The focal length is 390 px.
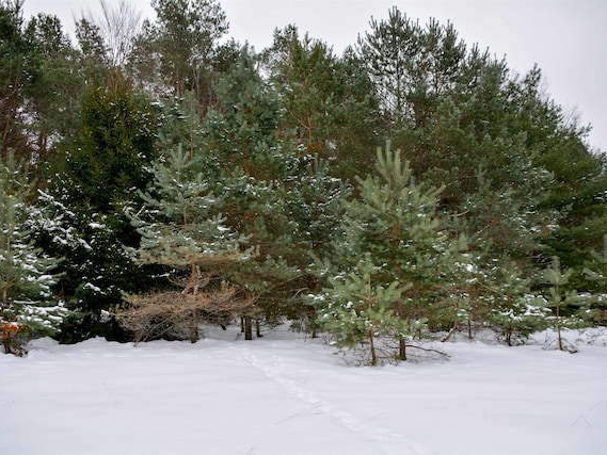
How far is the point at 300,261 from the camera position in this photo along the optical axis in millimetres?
11227

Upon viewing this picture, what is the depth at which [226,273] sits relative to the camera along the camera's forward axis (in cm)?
1014

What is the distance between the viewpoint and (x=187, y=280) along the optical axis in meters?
10.2

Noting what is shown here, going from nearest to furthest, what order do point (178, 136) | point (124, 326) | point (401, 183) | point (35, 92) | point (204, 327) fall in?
point (401, 183)
point (124, 326)
point (178, 136)
point (204, 327)
point (35, 92)

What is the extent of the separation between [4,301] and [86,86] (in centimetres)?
820

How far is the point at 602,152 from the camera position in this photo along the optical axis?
20714mm

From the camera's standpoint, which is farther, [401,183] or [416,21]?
[416,21]

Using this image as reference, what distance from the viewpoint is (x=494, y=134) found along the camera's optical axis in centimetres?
1444

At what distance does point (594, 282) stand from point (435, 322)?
11557mm

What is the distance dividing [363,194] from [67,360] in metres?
6.59

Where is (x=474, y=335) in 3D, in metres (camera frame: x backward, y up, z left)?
(-13.68, -3.74, -5.92)

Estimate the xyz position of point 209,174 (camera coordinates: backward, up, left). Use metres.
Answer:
(-10.78, 1.46, 2.57)

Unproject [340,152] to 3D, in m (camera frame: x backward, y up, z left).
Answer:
(-14.58, 2.76, -1.38)

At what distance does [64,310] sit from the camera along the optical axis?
833cm

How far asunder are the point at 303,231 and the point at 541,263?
34.8 ft

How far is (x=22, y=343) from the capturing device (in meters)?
8.75

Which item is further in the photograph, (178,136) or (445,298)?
(178,136)

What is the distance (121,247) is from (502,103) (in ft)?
48.1

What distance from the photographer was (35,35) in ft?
61.0

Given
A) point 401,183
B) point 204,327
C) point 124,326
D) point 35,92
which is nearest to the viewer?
point 401,183

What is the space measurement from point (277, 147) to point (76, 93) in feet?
34.0

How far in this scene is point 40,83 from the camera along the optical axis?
17.1 m

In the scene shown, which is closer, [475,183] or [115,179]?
[115,179]
